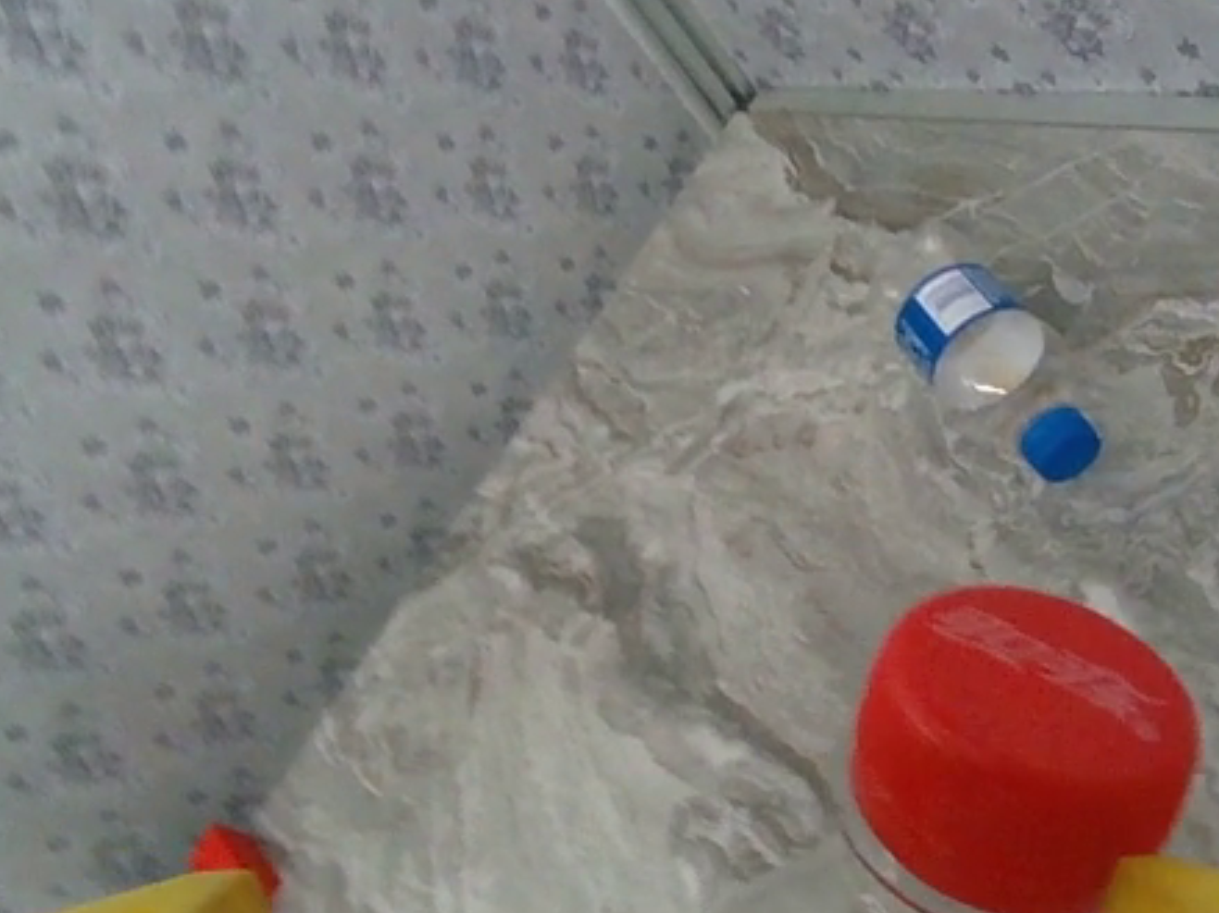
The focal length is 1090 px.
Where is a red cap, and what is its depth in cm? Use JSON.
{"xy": [1026, 742], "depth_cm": 8.8}
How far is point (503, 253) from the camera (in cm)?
77.8
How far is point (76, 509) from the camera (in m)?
0.646
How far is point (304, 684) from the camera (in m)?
0.776
